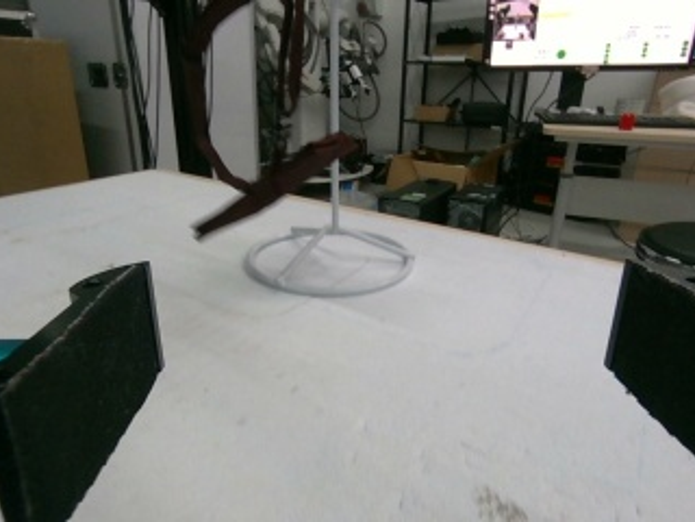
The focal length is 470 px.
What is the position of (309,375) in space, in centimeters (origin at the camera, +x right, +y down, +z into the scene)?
(-2.0, 6.0, 24.9)

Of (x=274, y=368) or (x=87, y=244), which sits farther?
(x=87, y=244)

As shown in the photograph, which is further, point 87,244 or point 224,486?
point 87,244

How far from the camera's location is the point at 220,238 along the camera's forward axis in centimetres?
43.2

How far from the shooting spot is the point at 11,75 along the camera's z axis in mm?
1635

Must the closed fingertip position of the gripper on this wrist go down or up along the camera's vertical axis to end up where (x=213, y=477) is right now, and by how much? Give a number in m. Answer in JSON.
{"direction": "down", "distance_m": 0.077}

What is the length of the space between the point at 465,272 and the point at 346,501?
23.6cm

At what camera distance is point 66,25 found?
2.004m

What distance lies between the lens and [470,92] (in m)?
3.225

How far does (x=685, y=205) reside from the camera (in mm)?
1640

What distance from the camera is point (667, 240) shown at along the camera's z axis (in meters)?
1.058

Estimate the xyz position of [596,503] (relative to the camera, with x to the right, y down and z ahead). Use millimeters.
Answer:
(94, 92, 181)

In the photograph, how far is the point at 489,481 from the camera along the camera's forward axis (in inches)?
7.40

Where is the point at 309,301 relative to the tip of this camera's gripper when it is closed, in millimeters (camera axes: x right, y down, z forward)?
(-32, 19, 214)

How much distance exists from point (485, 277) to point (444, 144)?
121.91 inches

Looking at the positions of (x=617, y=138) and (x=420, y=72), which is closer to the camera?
(x=617, y=138)

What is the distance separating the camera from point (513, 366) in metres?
0.262

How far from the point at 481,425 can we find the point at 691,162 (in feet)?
7.057

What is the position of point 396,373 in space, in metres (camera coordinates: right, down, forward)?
(0.026, 0.060, 0.252)

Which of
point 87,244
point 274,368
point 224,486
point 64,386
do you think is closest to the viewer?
point 64,386

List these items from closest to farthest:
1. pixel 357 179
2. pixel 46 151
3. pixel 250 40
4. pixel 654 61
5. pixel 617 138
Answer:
pixel 617 138 → pixel 654 61 → pixel 46 151 → pixel 250 40 → pixel 357 179

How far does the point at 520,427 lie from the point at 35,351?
20.8 cm

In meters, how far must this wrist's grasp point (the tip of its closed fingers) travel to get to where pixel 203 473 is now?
0.123

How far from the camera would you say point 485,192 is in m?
1.895

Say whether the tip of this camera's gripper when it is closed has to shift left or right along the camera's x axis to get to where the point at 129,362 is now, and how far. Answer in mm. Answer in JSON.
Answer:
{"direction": "left", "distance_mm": 43}

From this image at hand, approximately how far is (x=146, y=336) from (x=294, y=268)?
27.3cm

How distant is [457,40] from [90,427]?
339.4cm
